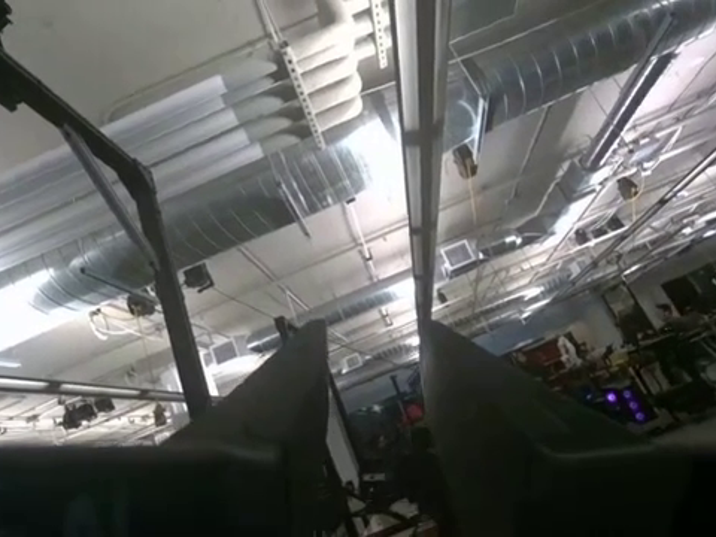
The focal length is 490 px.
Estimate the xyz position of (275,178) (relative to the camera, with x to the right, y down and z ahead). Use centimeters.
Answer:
(-47.2, -51.1, 274.2)

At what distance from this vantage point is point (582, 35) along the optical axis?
2.694 meters

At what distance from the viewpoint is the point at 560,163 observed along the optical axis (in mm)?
4535

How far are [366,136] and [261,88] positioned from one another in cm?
71.2

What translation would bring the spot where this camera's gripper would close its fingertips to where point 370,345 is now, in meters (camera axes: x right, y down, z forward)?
(0.125, 0.822, 5.259)

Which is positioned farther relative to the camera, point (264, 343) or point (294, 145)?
point (264, 343)

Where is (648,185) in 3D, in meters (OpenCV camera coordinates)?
(3.048, -0.872, 5.252)

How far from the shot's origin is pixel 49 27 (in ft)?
6.082

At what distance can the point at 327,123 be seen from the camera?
2.495 m

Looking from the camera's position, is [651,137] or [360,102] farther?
[651,137]

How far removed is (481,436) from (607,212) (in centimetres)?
607.0

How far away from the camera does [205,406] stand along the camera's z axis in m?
0.830

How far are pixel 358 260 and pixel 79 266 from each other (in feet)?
8.357

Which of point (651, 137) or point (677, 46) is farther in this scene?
point (651, 137)

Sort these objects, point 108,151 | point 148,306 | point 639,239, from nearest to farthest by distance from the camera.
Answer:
point 108,151, point 148,306, point 639,239

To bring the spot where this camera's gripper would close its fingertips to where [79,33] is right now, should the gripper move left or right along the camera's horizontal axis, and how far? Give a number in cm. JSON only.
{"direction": "left", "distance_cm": 114.0}

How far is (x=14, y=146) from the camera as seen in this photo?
2275mm

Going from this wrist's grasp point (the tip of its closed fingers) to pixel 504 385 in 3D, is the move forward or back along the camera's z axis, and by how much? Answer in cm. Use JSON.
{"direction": "back", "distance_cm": 3.5}

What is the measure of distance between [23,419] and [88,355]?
1.509 meters

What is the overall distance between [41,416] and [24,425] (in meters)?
0.174

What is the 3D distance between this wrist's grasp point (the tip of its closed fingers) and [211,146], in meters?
2.451

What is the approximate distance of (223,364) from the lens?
16.685 feet

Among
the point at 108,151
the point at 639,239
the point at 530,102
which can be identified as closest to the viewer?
the point at 108,151

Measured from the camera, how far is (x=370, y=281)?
5174 millimetres

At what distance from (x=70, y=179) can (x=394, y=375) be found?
3.884 meters

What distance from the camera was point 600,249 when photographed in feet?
18.596

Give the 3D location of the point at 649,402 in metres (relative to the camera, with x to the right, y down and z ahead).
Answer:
(3.008, 1.381, 5.165)
